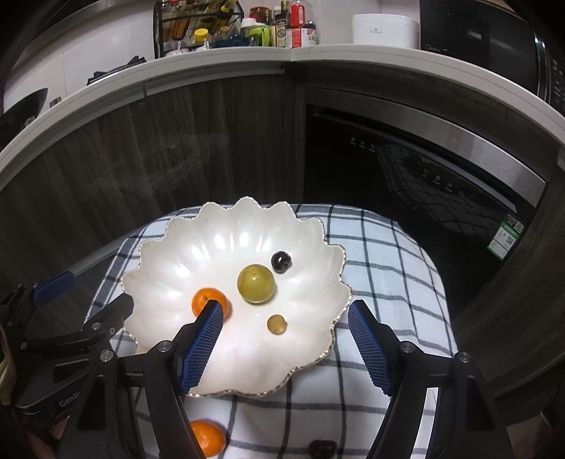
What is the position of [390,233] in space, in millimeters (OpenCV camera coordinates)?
(190, -18, 362)

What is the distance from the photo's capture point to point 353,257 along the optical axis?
0.332m

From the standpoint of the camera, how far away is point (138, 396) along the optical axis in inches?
6.74

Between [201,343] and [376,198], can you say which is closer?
[201,343]

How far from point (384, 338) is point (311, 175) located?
62.6cm

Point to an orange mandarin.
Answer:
[205,300]

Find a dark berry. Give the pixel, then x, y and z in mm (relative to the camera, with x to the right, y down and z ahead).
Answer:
[281,261], at (-6, 26, 301)

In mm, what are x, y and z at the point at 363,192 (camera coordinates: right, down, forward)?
(195, -126, 512)

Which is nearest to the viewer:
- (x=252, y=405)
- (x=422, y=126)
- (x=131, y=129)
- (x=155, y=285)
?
(x=252, y=405)

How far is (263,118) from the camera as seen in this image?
1.692ft

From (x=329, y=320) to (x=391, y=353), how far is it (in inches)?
6.19

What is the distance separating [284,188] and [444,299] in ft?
1.905

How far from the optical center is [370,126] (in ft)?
1.309

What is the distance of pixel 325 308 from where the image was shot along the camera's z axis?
0.780ft

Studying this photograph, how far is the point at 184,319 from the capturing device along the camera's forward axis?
0.253m

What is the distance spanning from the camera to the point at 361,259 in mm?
328

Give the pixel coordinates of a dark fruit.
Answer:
(322, 448)

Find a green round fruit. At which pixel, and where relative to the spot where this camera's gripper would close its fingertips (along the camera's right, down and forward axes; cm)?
(255, 283), offset (-3.6, 1.1, 12.4)

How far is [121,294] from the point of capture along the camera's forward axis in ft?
0.410

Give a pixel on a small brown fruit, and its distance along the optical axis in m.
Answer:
[276,324], 0.235 m

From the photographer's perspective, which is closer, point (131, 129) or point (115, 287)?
point (115, 287)

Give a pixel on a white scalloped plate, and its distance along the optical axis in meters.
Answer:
(212, 254), 0.331 meters

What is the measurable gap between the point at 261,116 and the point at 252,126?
36 mm
